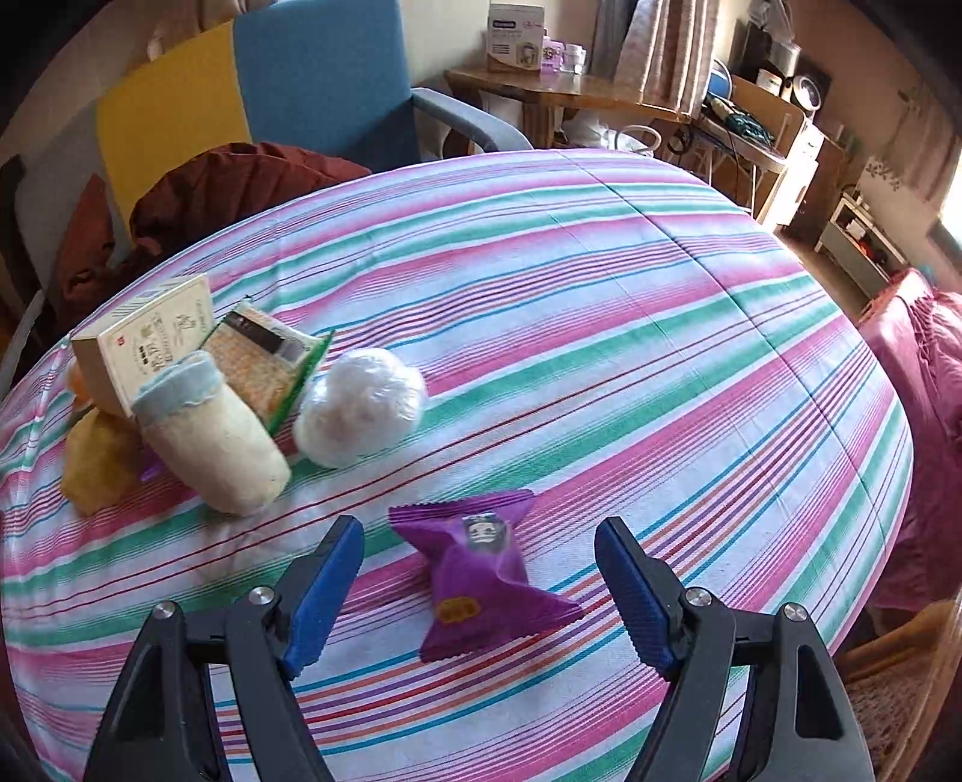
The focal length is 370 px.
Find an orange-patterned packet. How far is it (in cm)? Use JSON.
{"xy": [265, 358], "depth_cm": 16.5}
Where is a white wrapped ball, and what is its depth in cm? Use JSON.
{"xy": [359, 406], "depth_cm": 14.5}
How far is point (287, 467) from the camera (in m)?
0.15
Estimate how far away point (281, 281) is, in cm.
23.3
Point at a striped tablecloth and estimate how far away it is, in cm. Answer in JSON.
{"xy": [602, 337], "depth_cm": 20.6}
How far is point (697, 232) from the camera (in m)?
0.28
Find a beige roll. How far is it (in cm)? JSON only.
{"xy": [220, 440], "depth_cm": 11.7}
